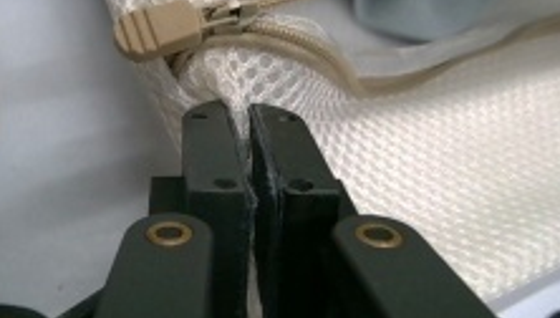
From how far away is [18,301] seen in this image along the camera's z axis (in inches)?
3.99

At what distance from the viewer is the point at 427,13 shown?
0.574 ft

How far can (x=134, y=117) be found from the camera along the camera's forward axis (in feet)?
0.428

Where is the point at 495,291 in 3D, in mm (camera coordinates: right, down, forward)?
(49, 31, 138)

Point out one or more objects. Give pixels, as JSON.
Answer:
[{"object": "mesh bag", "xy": [457, 142]}]

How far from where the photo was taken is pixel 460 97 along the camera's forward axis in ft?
0.583

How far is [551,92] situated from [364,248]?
0.498ft

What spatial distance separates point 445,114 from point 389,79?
0.020 metres

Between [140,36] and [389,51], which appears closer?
[140,36]

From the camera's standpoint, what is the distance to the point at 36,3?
0.136 meters

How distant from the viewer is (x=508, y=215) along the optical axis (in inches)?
6.18

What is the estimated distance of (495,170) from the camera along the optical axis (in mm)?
168

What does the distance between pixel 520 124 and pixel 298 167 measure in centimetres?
12.4

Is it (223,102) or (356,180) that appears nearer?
(223,102)

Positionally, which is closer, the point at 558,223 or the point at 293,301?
the point at 293,301

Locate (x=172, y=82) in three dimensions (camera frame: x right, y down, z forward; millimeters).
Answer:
(-20, -14, 99)

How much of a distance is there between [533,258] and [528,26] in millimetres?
92

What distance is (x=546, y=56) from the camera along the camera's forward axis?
7.98 inches
